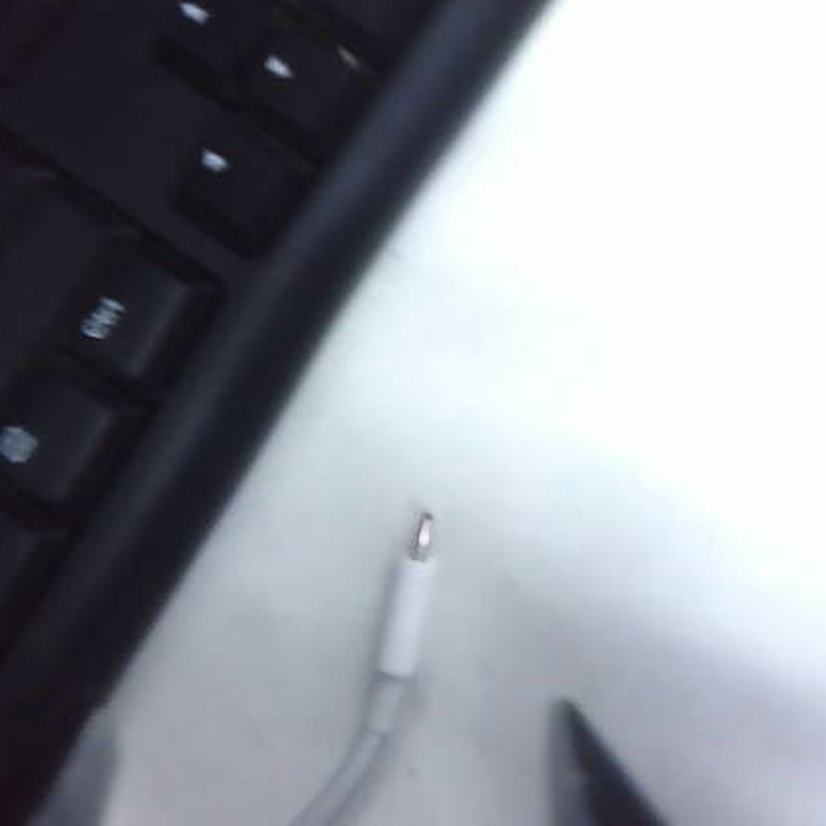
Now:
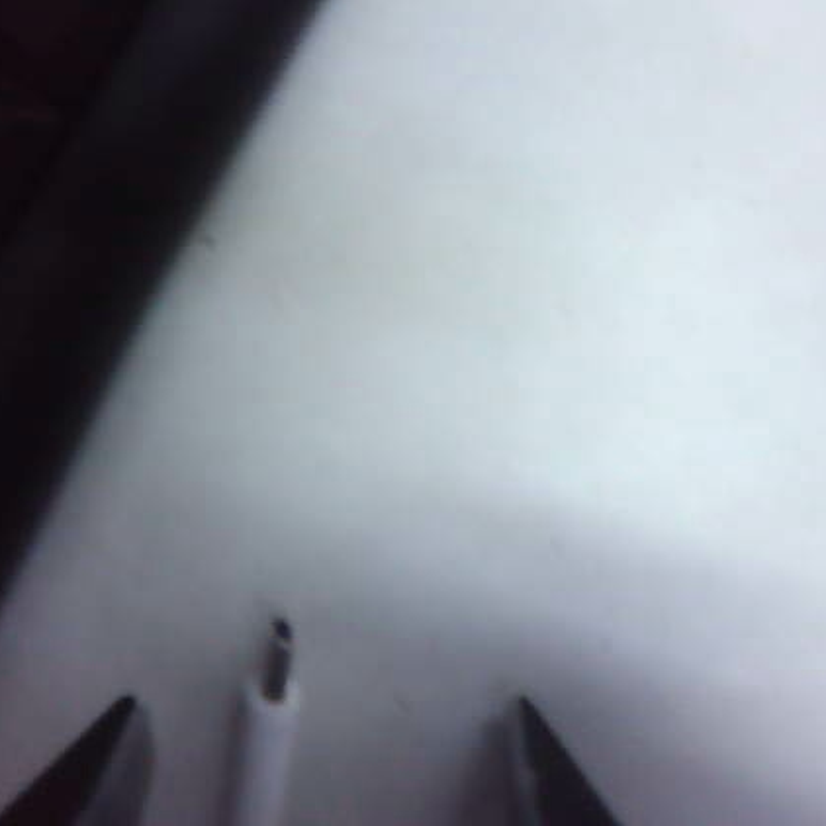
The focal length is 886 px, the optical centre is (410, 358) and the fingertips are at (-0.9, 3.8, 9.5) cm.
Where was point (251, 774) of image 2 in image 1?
[399, 609]
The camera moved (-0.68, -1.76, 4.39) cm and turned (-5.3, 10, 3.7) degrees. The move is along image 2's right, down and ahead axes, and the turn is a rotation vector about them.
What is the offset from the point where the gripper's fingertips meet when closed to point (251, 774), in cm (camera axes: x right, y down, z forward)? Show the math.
In image 1: (399, 609)
Lens distortion: small
Without the rotation = (399, 609) rotated by (5.3, -10, -3.7) degrees = (258, 531)
Parallax in y = 531 - 774 = -243 px
Pixels from centre = 531 - 358 = 173 px
Depth = (focal length * move down - pixels from centre * move ahead) / parallax = (886 * (-1.76) - 173 * 4.39) / (-243) = (-1559.36 - 759.47) / (-243) = -2318.83 / (-243) = 9.5 cm
Right of the camera = (x - centre x) * depth / focal length = (251 - 410) * 9.5 / 886 = -1.7 cm
Down from the camera = (y - centre y) * depth / focal length = (774 - 358) * 9.5 / 886 = 4.5 cm
Offset = (right, down, depth) - fingertips = (-1.7, 4.5, 9.5) - (-0.9, 3.8, 9.5) = (-0.8, 0.7, 0.0) cm
Would the fingertips close on that exact spot? yes
